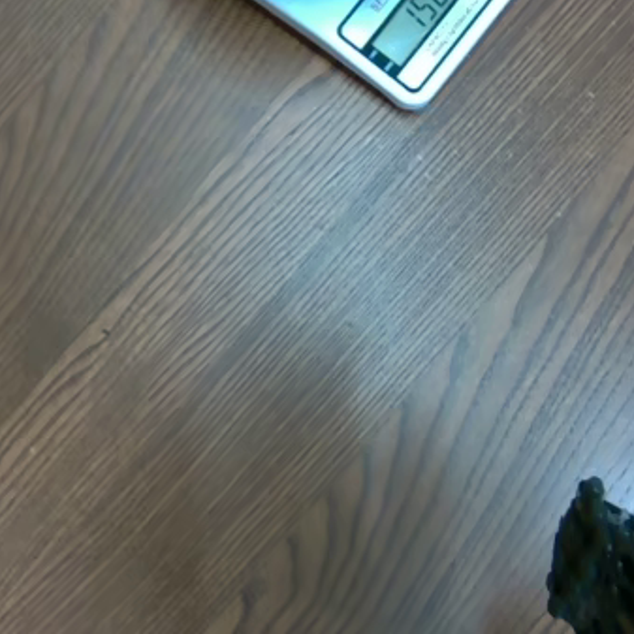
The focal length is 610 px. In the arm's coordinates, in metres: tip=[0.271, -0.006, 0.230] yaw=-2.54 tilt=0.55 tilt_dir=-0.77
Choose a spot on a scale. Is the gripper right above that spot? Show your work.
Scale: at (401, 12)
Going straight down, the gripper lands at: (320, 396)
Error right in the picture: about 0.044 m
Error up in the picture: about 0.207 m
Picture right, in the arm's axes = (cos(yaw), sin(yaw)) = (cos(-2.54), sin(-2.54)) = (-0.824, -0.566)
Picture up, in the arm's axes = (-sin(yaw), cos(yaw)) = (0.566, -0.824)
Move = error right * picture right + error up * picture up = 0.044 * (-0.824, -0.566) + 0.207 * (0.566, -0.824) = (0.081, -0.195) m
New position = tip + move = (0.271, -0.006) + (0.081, -0.195) = (0.352, -0.201) m
Distance to move = sqrt(0.081^2 + (-0.195)^2) = 0.211 m
Lined up (within 0.02 m)? 0.211 >= 0.02, so no
